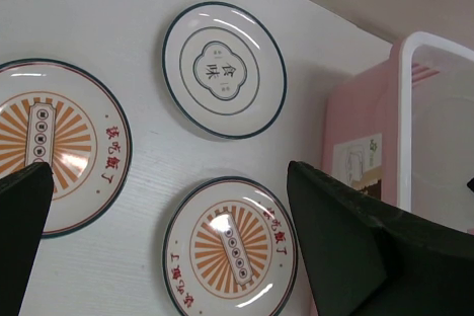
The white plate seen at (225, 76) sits 0.51 metres from the camera.
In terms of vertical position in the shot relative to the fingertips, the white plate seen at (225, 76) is further up.
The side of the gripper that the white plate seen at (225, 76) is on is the right.
